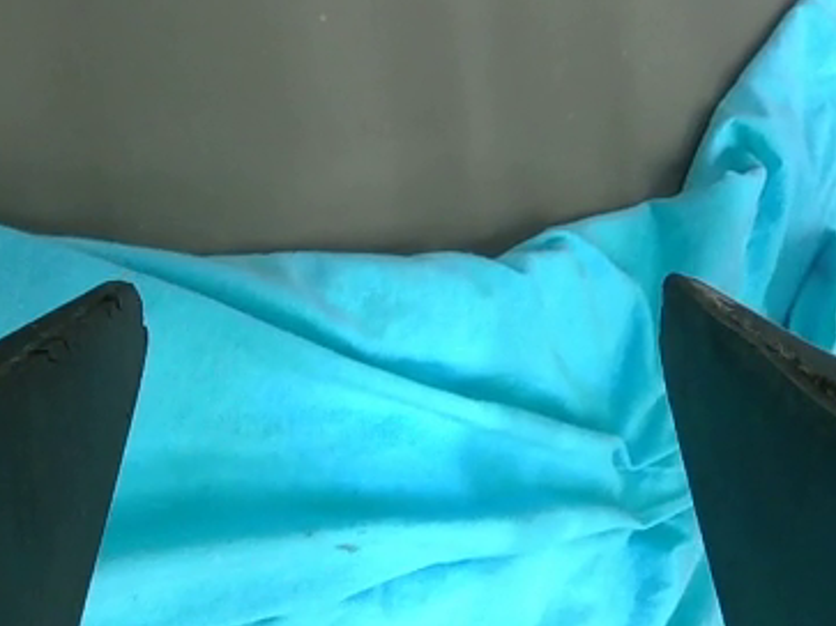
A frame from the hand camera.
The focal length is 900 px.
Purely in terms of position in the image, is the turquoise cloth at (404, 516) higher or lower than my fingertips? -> lower
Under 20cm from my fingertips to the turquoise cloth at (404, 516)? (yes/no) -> yes
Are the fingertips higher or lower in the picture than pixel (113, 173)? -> lower
